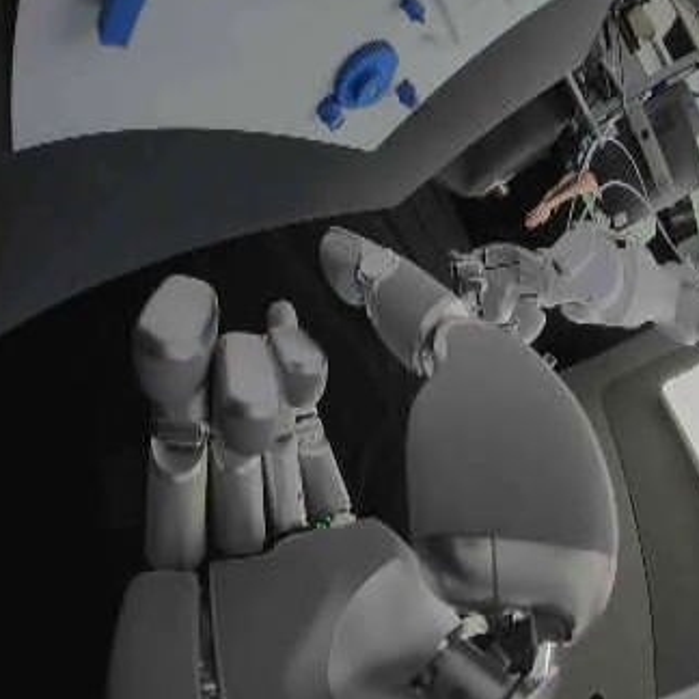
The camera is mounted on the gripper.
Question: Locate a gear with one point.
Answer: 365,72

